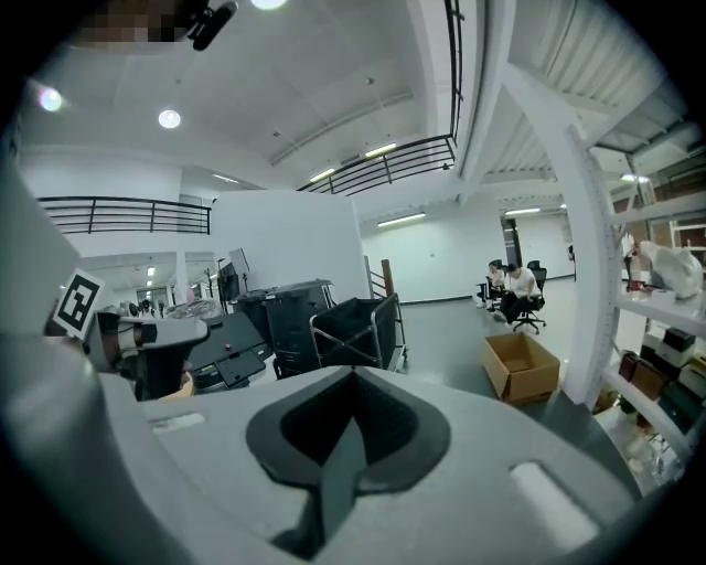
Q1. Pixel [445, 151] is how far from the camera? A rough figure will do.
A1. 2.6 m

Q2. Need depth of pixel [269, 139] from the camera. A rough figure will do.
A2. 3.9 m

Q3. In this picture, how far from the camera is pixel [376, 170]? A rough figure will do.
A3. 3.3 m

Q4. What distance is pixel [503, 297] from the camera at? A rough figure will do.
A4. 2.3 m

